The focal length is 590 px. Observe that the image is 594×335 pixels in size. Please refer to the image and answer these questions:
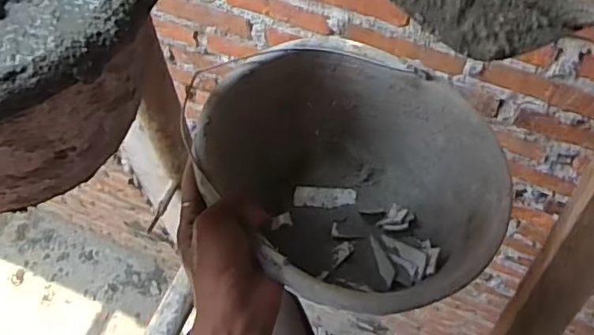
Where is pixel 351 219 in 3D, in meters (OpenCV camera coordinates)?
(0.054, 0.051, 0.580)

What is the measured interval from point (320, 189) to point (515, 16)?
1.320 ft

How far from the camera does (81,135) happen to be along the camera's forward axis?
294 millimetres

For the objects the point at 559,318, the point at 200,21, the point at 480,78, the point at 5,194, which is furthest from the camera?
the point at 200,21

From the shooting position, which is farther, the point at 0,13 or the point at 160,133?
the point at 160,133

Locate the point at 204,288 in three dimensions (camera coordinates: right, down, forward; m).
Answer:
(-0.064, 0.084, 0.406)

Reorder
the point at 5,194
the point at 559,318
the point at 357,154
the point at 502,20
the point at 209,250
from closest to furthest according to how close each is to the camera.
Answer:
the point at 502,20 < the point at 5,194 < the point at 209,250 < the point at 559,318 < the point at 357,154

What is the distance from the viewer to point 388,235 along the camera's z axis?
54.9 centimetres

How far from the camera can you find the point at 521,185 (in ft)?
3.608

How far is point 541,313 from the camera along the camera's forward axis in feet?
1.705

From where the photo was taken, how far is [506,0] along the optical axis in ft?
0.776

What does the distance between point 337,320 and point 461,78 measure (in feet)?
6.147

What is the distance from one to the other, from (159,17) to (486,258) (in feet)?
2.869

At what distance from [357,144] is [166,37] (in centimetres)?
68.9

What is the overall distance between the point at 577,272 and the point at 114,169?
1.789 metres

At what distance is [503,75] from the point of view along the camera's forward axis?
2.941ft

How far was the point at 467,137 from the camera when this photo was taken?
19.69 inches

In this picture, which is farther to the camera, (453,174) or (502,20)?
(453,174)

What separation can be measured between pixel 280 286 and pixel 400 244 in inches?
6.08

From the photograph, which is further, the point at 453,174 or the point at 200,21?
the point at 200,21

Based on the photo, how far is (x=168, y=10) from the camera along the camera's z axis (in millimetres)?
1061

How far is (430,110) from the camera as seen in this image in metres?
0.526

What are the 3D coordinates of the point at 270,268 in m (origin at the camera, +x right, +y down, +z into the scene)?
(-0.019, 0.073, 0.425)
